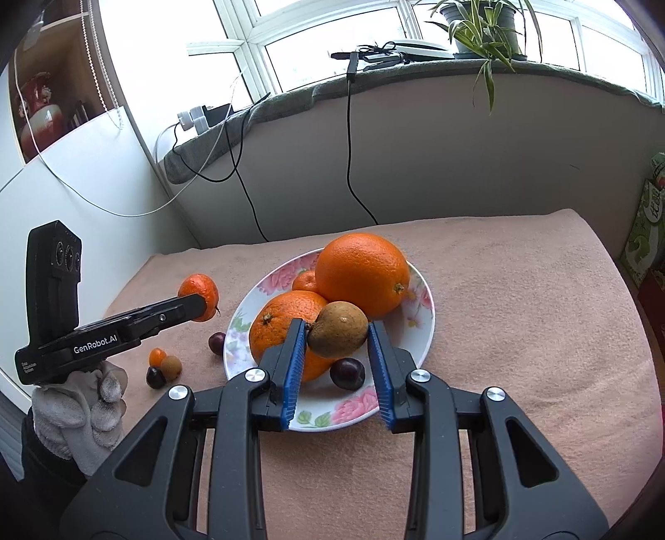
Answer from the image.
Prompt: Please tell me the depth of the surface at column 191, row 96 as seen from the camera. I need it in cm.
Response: Approx. 58.9 centimeters.

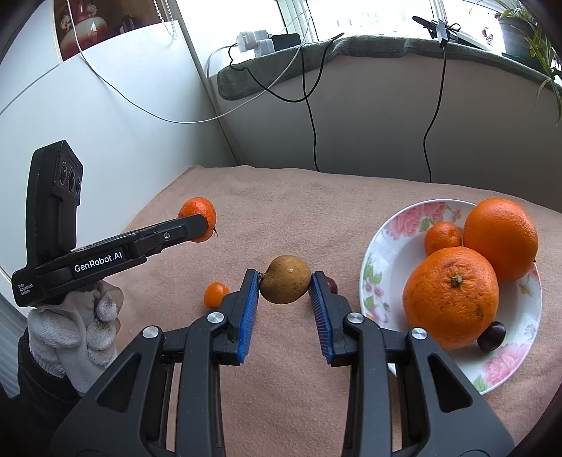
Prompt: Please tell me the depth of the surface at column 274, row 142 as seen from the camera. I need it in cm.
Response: Approx. 48.6 centimeters.

